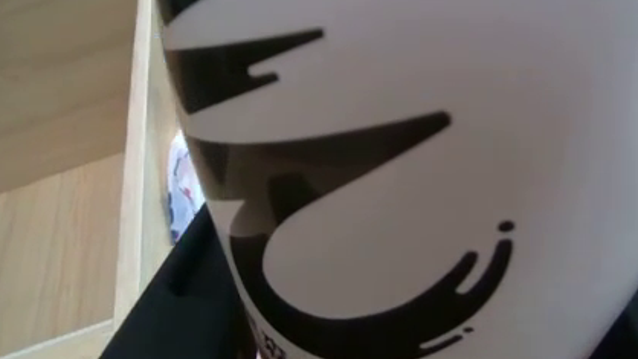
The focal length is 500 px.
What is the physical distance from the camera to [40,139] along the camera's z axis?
46.41 inches

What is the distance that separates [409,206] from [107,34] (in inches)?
43.17

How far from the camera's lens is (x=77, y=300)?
1001mm

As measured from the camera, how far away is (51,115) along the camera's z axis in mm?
1136

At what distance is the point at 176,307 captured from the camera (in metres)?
0.08

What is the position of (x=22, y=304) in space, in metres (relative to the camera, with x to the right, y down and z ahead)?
(-0.576, 0.244, 1.036)

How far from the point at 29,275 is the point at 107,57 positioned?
47.5 cm

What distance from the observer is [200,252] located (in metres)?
0.09

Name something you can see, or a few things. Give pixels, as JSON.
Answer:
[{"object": "bottle", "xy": [495, 121]}]

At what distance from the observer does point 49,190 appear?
48.67 inches

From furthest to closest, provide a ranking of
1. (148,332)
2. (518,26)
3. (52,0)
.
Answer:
(52,0) > (148,332) > (518,26)

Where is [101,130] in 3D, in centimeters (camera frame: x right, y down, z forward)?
(-49.4, -11.3, 118.8)

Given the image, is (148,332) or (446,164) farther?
(148,332)

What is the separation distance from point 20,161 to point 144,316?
1.31 metres

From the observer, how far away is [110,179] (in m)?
1.19

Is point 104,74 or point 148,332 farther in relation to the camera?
point 104,74

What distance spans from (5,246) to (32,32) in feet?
1.57

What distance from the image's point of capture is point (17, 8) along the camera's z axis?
3.126 feet
